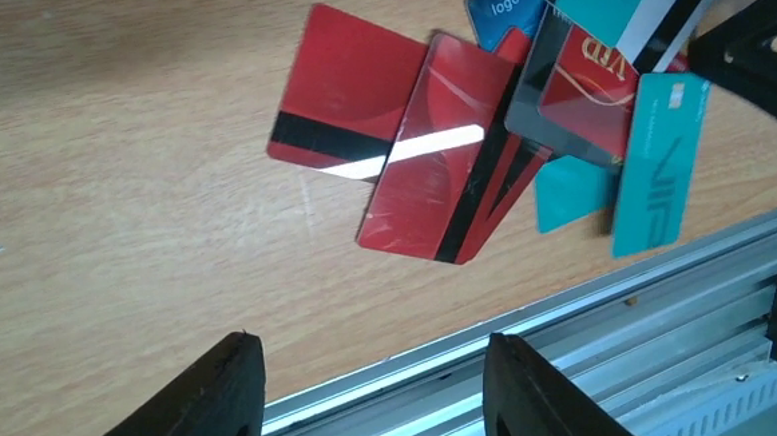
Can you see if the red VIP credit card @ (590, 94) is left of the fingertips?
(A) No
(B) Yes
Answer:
A
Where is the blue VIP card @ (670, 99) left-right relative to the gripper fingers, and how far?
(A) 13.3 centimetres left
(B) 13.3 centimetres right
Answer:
B
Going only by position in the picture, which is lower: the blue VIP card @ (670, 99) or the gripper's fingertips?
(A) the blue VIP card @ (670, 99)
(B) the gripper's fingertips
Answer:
B
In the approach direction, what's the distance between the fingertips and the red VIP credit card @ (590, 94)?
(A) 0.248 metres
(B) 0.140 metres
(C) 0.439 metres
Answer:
B
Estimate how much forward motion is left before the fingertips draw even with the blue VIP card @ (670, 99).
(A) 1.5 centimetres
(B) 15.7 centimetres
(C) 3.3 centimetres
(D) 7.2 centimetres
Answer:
B
